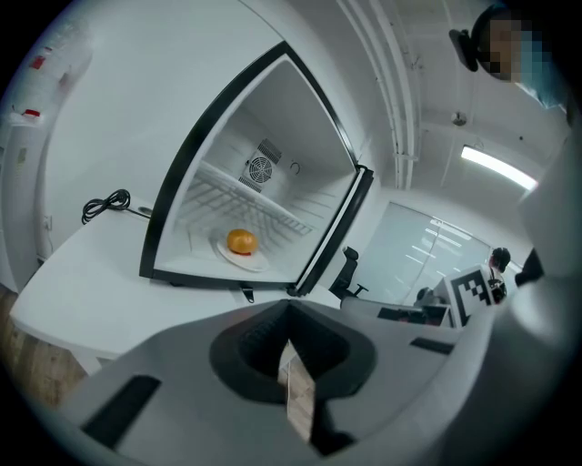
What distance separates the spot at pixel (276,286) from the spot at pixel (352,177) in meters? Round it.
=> 0.42 meters
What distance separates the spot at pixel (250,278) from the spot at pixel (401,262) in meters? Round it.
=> 2.73 meters
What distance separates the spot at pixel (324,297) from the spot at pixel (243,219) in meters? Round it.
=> 0.47 meters
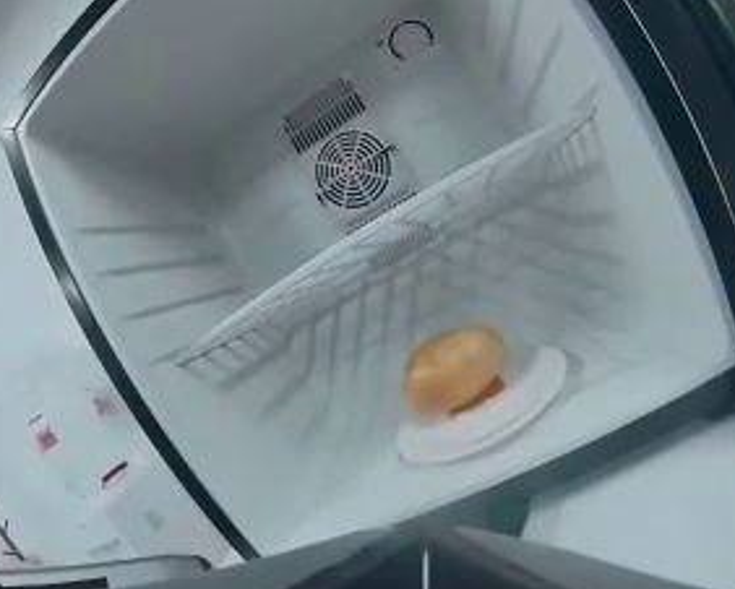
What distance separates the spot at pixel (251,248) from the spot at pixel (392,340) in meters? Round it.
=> 0.20 meters
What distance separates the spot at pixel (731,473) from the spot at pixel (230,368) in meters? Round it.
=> 0.40 meters
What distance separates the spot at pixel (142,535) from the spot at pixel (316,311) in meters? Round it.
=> 1.04 meters
